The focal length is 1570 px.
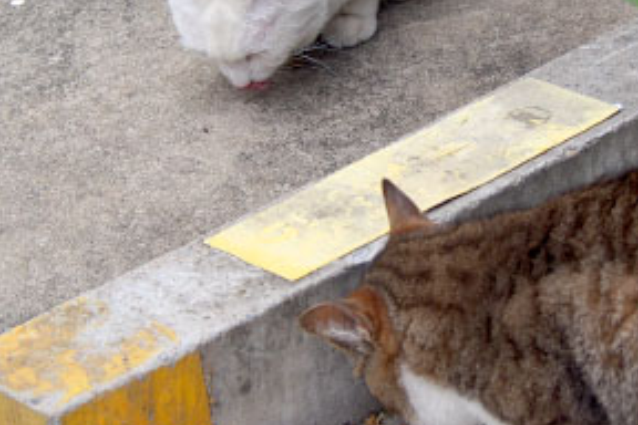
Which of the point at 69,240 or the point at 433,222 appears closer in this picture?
the point at 433,222

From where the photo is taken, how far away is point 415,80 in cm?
447

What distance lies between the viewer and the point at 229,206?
13.0 ft

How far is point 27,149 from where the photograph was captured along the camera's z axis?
4.31 m

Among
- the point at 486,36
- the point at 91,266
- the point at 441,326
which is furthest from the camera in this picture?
the point at 486,36

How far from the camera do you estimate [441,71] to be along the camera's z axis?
14.7 ft

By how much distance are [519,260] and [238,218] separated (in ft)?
2.94

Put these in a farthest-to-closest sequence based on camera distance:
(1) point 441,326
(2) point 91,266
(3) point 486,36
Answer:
(3) point 486,36 > (2) point 91,266 > (1) point 441,326

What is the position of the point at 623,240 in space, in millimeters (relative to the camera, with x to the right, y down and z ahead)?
(552, 51, 2826)

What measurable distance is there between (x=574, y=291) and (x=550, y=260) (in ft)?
0.29

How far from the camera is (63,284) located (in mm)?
3762

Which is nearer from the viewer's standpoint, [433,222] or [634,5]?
[433,222]

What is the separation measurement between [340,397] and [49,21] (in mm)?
2133

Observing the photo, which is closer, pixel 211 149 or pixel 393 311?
pixel 393 311

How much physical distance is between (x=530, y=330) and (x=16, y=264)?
4.91 ft

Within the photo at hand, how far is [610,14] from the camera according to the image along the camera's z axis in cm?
464

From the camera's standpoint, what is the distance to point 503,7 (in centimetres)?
478

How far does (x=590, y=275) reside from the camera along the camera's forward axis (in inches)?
111

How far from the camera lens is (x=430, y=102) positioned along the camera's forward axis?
171 inches

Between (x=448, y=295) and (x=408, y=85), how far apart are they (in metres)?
1.59

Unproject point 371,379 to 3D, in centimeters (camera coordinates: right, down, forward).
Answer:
(10, 33, 309)

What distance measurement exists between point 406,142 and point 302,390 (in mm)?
677

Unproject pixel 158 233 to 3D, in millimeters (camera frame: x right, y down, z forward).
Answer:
(-394, 51, 3892)
